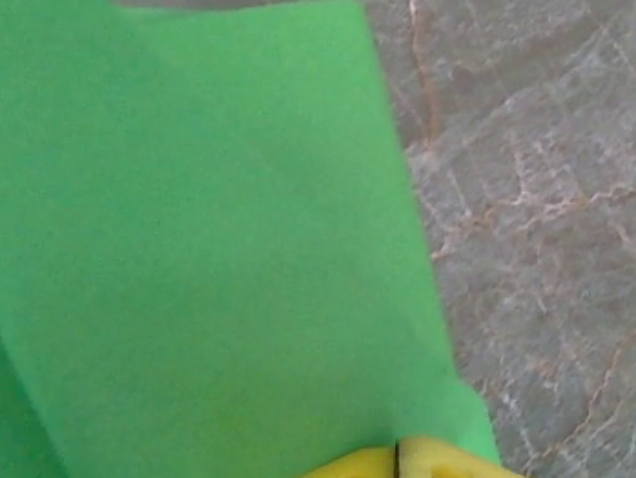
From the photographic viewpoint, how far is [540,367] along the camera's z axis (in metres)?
0.12

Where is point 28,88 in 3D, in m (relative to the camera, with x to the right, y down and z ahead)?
(-0.032, -0.017, 0.082)

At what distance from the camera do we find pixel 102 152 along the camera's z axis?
84mm

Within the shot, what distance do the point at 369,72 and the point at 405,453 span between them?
0.06 m

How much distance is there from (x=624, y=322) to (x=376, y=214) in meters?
0.06

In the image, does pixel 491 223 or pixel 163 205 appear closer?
pixel 163 205

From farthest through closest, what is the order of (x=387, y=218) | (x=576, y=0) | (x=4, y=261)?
(x=576, y=0) → (x=387, y=218) → (x=4, y=261)

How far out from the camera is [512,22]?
0.427ft

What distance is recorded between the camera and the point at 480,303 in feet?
0.39

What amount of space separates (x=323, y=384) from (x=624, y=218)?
0.08 metres

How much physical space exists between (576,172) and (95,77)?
0.290ft

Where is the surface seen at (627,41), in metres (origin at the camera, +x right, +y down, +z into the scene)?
(0.066, -0.042, 0.144)

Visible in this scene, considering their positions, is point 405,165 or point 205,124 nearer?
point 205,124

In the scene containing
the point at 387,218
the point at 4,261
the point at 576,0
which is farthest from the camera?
the point at 576,0

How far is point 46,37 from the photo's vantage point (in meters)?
0.08

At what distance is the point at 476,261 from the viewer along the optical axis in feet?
0.39

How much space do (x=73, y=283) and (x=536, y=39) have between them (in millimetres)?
95

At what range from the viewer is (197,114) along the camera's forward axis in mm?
90

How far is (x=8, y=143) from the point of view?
0.08 metres

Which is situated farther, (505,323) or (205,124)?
(505,323)

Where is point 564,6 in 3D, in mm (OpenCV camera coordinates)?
(49, -47, 137)

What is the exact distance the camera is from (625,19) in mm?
145

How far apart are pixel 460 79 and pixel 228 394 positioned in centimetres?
6.8
